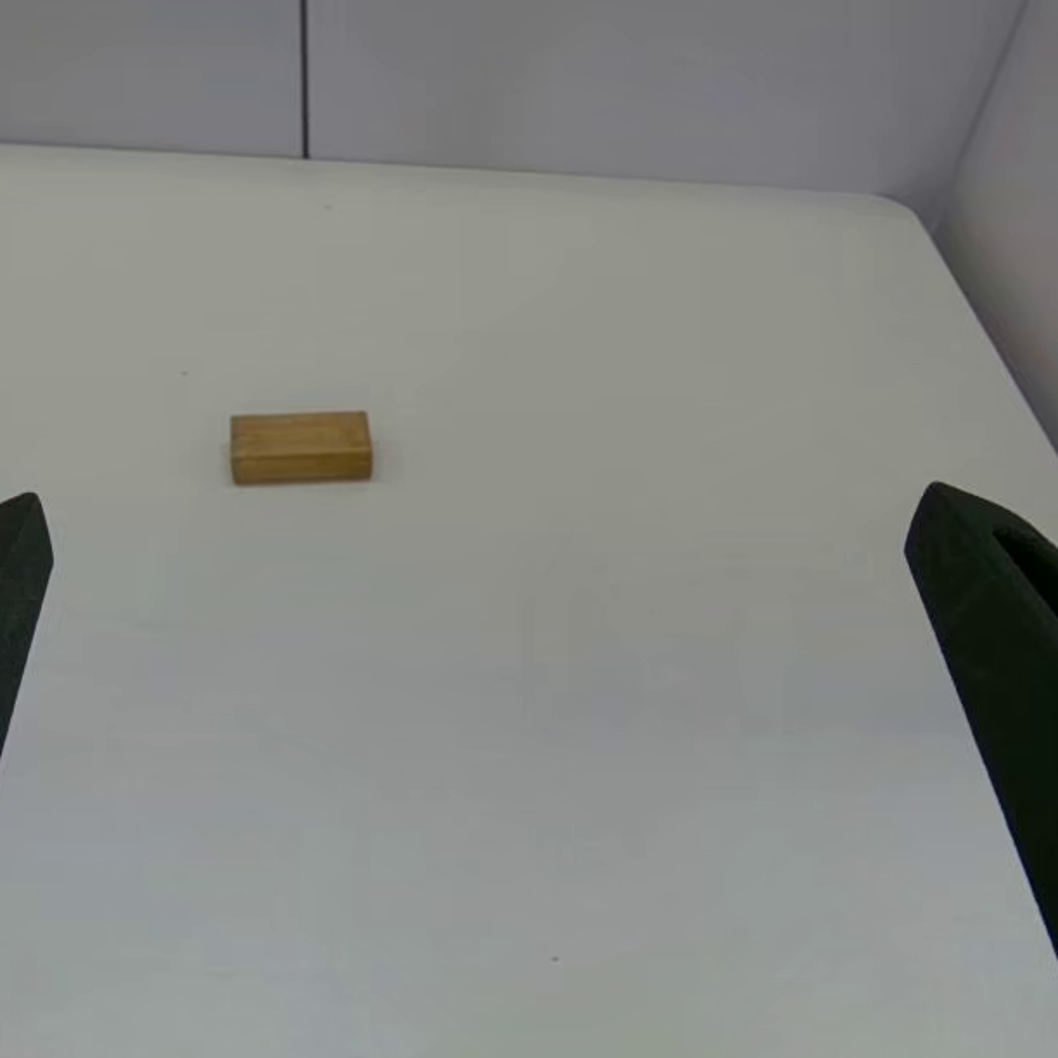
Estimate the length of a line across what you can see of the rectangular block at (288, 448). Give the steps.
Real size ≈ 5.8 cm
Endpoints: (228, 451), (372, 445)
Size in the image = sqrt((372 - 228)^2 + (451 - 445)^2) = 144 px
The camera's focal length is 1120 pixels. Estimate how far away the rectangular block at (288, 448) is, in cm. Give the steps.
Depth = focal length * real size / size in the image = 1120 * 5.8 / 144 = 45.1 cm
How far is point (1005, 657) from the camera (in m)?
0.104
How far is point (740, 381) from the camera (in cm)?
51.0
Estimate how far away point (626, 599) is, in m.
0.408
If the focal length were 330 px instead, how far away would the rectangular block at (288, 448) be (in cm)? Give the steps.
Depth = focal length * real size / size in the image = 330 * 5.8 / 144 = 13.3 cm
